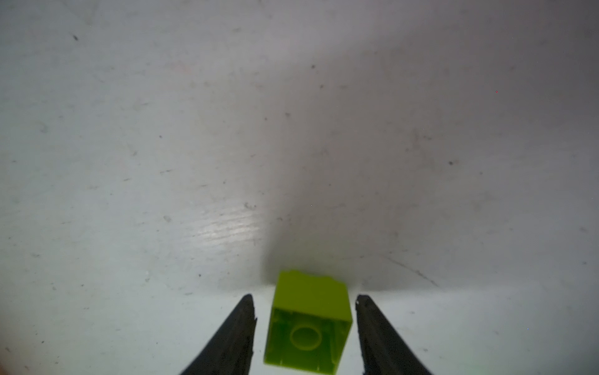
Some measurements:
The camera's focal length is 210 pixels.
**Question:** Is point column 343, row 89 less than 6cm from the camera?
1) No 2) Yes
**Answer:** 1) No

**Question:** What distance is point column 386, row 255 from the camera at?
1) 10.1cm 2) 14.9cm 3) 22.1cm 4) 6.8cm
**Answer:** 1) 10.1cm

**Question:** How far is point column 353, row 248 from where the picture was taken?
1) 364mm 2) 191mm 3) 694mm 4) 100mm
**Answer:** 4) 100mm

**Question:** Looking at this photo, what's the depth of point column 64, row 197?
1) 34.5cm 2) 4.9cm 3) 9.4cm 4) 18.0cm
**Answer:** 3) 9.4cm

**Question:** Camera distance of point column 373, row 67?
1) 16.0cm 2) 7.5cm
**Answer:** 2) 7.5cm

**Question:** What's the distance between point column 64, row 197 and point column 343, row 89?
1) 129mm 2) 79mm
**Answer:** 1) 129mm

